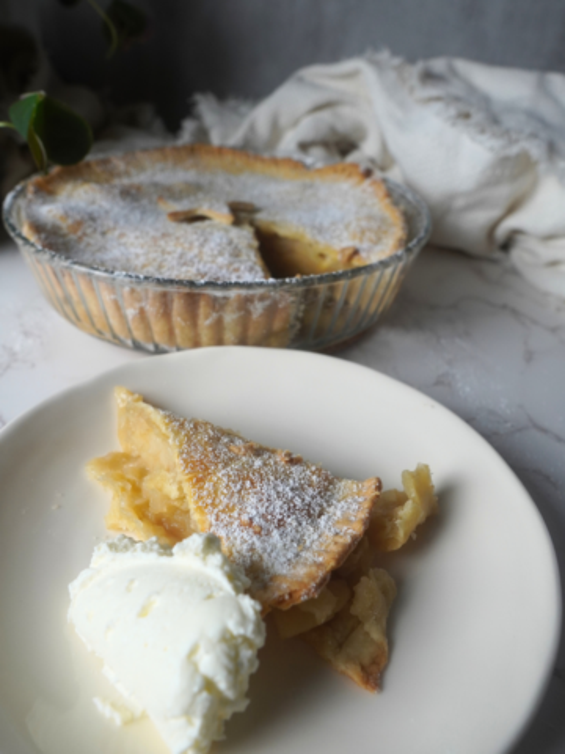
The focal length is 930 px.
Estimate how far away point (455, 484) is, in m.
0.41
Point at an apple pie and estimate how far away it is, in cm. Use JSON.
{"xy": [206, 245], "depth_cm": 50.3}
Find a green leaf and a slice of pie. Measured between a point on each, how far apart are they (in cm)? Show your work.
Green leaf: at (61, 132), depth ≈ 51.8 cm
Slice of pie: at (233, 498), depth ≈ 37.9 cm
Difference across the image ≈ 21.2 cm
Depth difference = 51.8 - 37.9 = 13.9 cm
Straight-line distance = sqrt(difference across the image^2 + depth difference^2) = sqrt(21.2^2 + 13.9^2) = 25.4 cm
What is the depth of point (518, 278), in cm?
59.6
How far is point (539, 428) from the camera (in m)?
0.47
